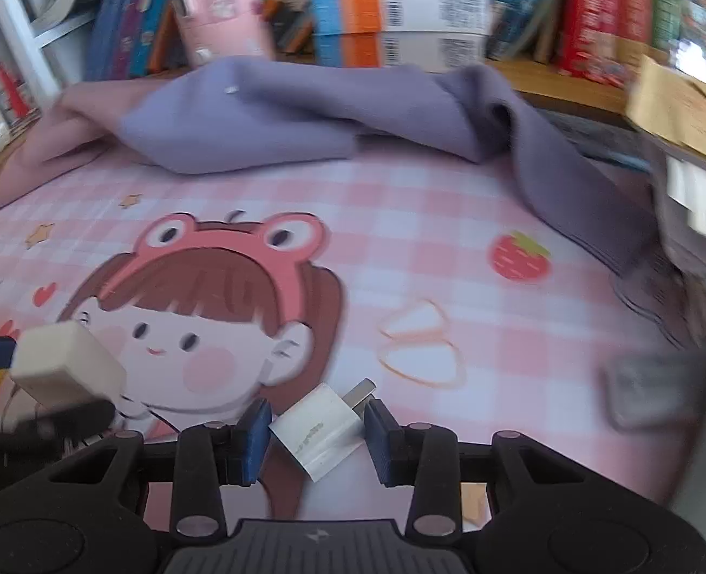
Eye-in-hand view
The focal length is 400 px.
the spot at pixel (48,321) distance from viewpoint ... 9.0 in
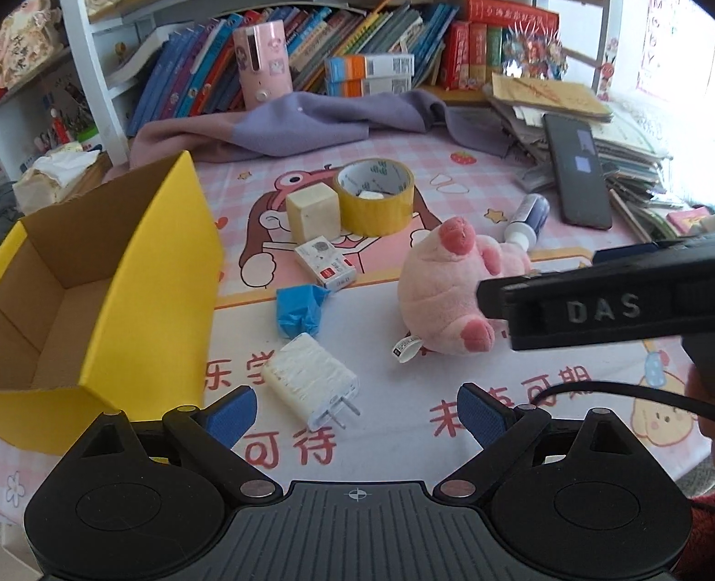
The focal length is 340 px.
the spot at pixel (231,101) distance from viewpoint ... 21.5 in
